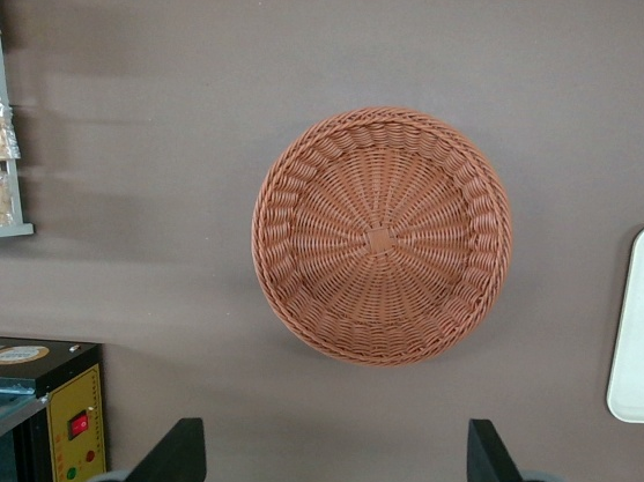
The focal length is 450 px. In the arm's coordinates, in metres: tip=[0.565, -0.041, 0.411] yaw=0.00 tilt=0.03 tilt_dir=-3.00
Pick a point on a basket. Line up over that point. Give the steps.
Basket: pixel (382, 236)
Where the gripper would land: (370, 270)
Offset right in the image ~ 0.014 m
Offset up in the image ~ 0.041 m
Image right, in the arm's axes = (cos(yaw), sin(yaw)) = (cos(0.00), sin(0.00)) = (1.000, 0.000)
Image up, in the arm's axes = (-sin(yaw), cos(yaw)) = (0.000, 1.000)
Move = offset right * image right + offset up * image up = 0.014 * (1.000, 0.000) + 0.041 * (0.000, 1.000) = (0.014, 0.041) m
New position = tip + move = (0.565, -0.041) + (0.014, 0.041) = (0.579, 0.000) m
Distance to move = sqrt(0.014**2 + 0.041**2) = 0.043 m
Lined up already (within 0.02 m)? 0.043 >= 0.02, so no
